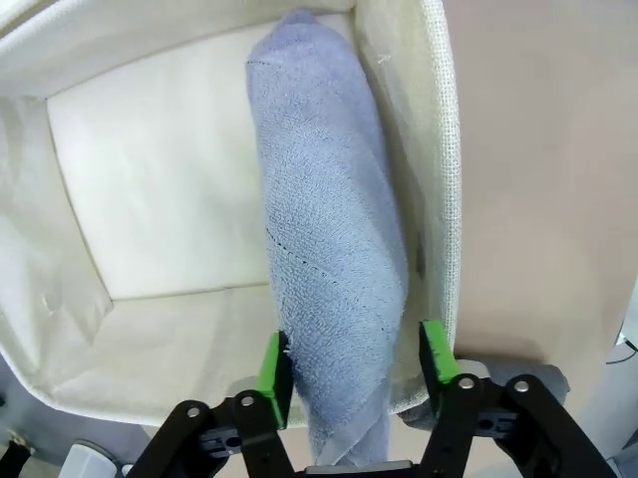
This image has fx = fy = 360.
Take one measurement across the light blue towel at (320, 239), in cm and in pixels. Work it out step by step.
Real size ≈ 6.3 cm
Edges: (267, 246), (402, 230)
Apparent size = √((402 − 267)² + (246 − 230)²) = 136 px
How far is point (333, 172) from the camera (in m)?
0.16
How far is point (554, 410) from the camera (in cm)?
7.6
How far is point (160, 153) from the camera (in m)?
0.25
